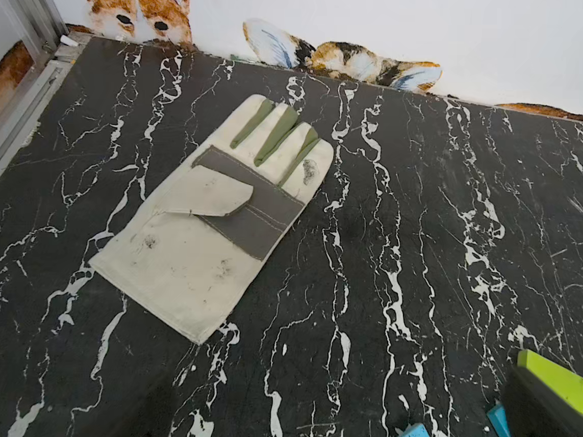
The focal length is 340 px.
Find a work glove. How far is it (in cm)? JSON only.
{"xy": [185, 258], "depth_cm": 31.4}
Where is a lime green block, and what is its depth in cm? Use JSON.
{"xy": [562, 377], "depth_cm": 31.0}
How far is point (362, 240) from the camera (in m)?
0.36
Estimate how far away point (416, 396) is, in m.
0.29
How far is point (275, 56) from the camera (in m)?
0.50
